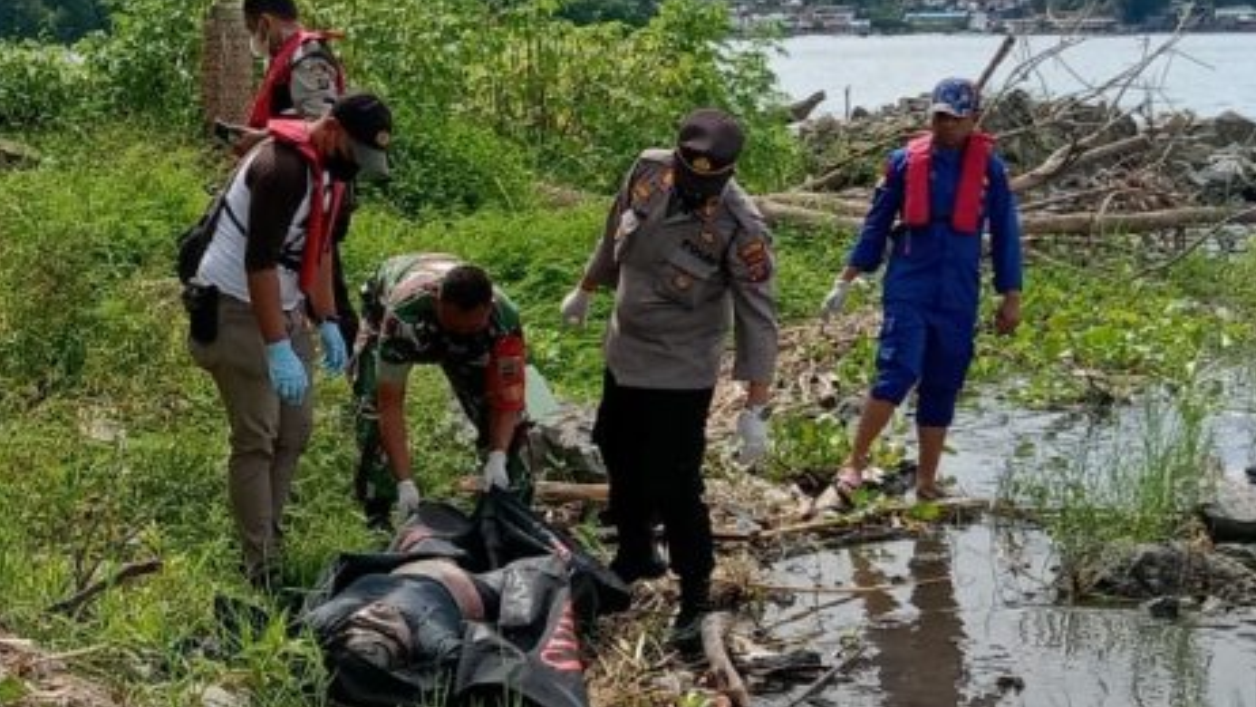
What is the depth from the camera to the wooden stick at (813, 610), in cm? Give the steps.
Edge pixels: (757, 629), (855, 590)
Actual span across the view ≈ 37.6 cm
Span in pixels = √((855 - 757)² + (629 - 590)²) = 105 px
Focal length ≈ 1850 px
Distance from the camera = focal length × actual span / span in pixels = 1850 × 37.6 / 105 = 662.5 cm
